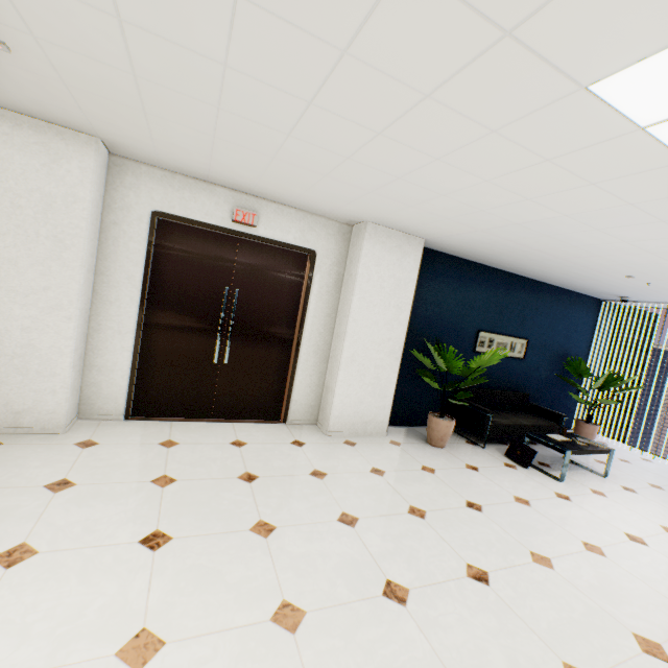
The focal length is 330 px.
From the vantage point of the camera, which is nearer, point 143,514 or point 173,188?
point 143,514

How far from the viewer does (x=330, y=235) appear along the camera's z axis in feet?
15.5

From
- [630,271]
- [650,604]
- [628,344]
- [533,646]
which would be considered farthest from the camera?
[628,344]

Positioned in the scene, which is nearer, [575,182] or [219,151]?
[575,182]

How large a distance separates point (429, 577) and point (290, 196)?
3.95 m

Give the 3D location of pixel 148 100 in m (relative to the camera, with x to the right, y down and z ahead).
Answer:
(-1.31, -1.65, 2.37)

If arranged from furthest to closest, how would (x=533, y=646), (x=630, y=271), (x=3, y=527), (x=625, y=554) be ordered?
(x=630, y=271) > (x=625, y=554) > (x=3, y=527) > (x=533, y=646)

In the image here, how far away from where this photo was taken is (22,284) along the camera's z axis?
10.5 feet

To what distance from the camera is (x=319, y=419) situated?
5012 mm

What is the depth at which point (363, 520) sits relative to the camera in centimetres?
295

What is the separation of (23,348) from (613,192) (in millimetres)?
5296

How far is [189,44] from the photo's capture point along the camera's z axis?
68.0 inches

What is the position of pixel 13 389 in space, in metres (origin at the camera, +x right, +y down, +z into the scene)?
(-3.15, 0.55, 3.28)

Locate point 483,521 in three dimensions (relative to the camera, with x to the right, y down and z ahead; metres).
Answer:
(1.47, 1.84, 3.28)

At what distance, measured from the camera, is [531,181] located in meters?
2.53

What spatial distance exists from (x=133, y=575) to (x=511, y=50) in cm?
336

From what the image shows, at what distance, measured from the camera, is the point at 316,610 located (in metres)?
2.01

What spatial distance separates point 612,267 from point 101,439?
21.8ft

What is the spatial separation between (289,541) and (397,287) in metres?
3.43

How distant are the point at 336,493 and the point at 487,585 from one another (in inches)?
55.9

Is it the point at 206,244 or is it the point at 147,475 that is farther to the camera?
the point at 206,244

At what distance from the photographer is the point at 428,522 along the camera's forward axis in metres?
3.10

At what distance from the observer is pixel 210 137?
2.78 meters
